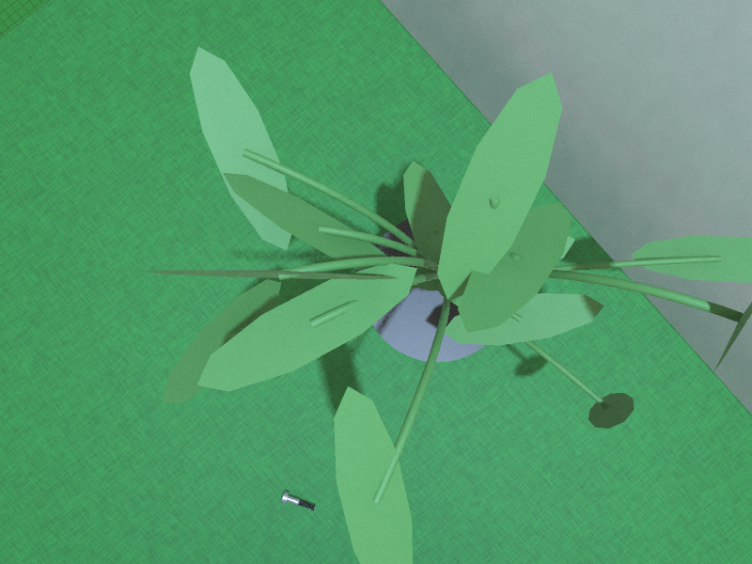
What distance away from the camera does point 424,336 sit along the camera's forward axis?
1.798ft

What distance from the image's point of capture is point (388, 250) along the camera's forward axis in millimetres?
554

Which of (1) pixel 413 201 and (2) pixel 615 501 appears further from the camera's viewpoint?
(2) pixel 615 501

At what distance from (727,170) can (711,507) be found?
0.308 meters

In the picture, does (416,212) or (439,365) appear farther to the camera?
(439,365)

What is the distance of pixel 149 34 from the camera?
680mm

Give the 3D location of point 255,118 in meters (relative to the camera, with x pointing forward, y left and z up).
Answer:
(0.333, 0.058, 0.078)

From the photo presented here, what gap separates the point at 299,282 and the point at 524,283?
0.396 meters

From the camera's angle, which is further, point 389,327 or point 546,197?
point 546,197

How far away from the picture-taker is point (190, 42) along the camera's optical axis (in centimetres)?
68.0

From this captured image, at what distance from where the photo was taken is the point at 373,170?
0.669 metres

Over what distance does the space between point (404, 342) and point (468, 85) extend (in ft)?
1.560

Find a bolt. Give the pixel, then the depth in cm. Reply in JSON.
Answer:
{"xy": [295, 501], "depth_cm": 63.2}

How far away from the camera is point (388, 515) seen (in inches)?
11.24

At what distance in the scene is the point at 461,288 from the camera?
11.63 inches

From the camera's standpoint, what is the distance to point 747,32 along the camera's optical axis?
44.5cm

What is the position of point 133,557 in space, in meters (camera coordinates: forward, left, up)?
(0.636, 0.221, -0.252)

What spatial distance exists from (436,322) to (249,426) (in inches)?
8.56
